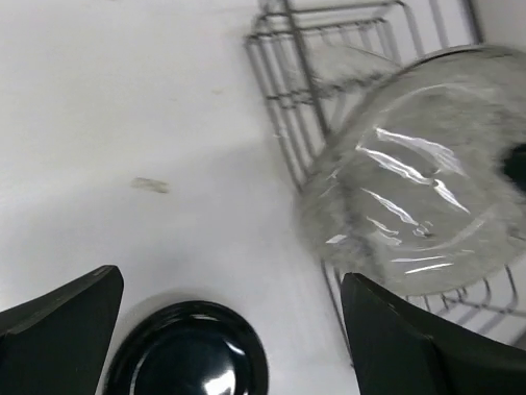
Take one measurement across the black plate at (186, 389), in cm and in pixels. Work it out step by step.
Actual span ≈ 14.4 cm
Edge pixels: (105, 389), (267, 389)
Span in the image = 267 − 105 = 162 px
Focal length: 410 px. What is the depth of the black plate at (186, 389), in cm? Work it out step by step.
Depth = focal length × actual span ÷ span in the image = 410 × 14.4 ÷ 162 = 36.4 cm
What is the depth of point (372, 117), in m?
0.22
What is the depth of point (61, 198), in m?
0.32
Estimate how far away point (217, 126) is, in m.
0.39
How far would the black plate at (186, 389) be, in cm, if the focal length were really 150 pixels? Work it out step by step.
Depth = focal length × actual span ÷ span in the image = 150 × 14.4 ÷ 162 = 13.3 cm
